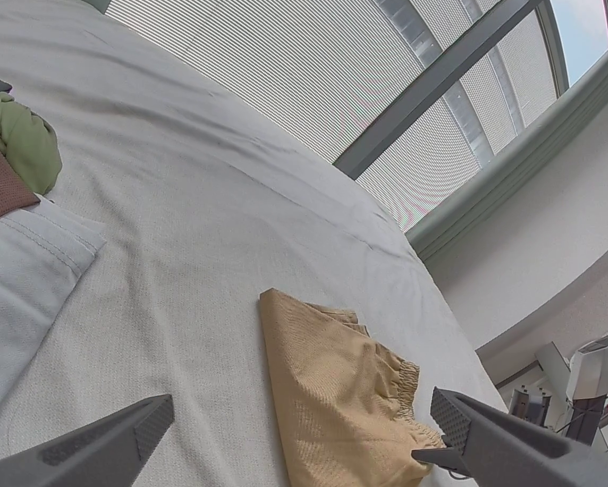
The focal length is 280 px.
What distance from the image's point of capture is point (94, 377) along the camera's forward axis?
15.4 centimetres

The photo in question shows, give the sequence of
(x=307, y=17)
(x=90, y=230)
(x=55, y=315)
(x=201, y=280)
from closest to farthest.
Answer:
1. (x=55, y=315)
2. (x=90, y=230)
3. (x=201, y=280)
4. (x=307, y=17)

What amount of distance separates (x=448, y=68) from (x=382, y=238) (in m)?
1.01

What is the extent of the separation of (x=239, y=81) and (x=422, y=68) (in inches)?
37.37

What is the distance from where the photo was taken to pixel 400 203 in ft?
5.77

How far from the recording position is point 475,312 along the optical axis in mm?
1770

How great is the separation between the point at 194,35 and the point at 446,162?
60.58 inches

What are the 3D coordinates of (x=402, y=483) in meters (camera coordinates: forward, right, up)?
(0.217, 0.104, -0.248)

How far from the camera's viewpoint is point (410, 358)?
1.668 ft

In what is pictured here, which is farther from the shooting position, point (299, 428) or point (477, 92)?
point (477, 92)

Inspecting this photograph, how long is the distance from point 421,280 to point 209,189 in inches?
36.72

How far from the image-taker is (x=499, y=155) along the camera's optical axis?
1585 mm

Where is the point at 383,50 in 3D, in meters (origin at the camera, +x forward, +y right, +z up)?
(1.163, 0.387, 0.938)

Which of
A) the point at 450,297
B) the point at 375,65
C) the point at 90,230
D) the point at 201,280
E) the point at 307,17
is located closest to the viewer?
the point at 90,230

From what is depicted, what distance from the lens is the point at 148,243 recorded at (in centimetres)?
26.6

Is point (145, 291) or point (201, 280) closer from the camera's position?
point (145, 291)

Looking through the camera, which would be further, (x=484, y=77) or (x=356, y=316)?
(x=484, y=77)

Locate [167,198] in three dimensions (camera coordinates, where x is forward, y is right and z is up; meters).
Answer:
(0.331, -0.176, 0.059)

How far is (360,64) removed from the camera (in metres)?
1.19

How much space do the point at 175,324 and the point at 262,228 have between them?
24.5 centimetres

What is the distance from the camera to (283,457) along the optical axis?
21.2cm

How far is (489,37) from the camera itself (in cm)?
106.4

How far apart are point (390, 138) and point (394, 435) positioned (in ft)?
4.68
